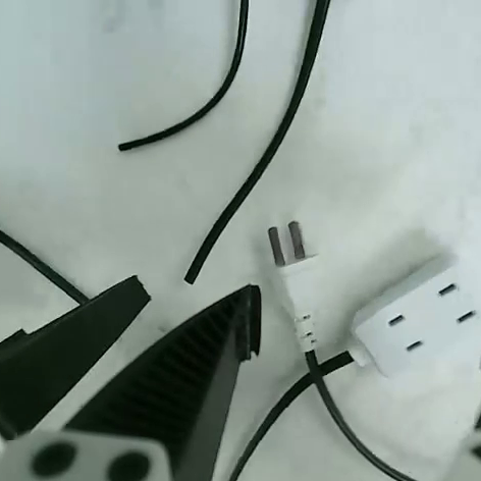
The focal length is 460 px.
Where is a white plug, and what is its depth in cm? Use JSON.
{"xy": [406, 328], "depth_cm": 19.5}
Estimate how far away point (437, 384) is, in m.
0.208
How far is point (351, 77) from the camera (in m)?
0.201
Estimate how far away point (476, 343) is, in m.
0.201
